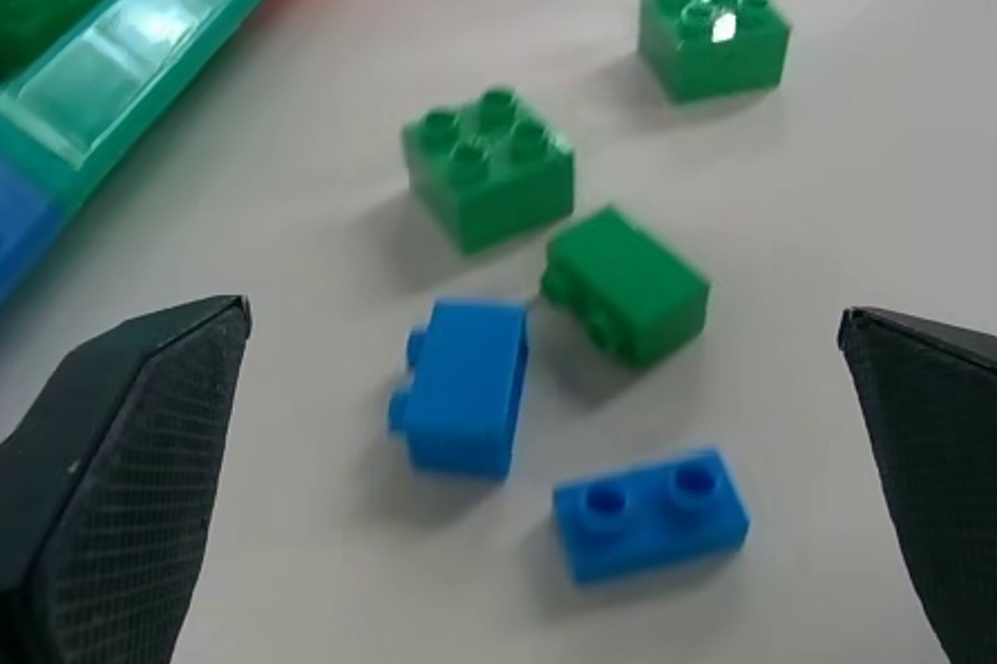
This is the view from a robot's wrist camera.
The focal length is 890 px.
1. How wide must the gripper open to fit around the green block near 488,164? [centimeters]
Roughly 3.9 cm
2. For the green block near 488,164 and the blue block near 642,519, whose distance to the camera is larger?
The green block
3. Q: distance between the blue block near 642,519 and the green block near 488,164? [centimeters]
Roughly 9.5 cm
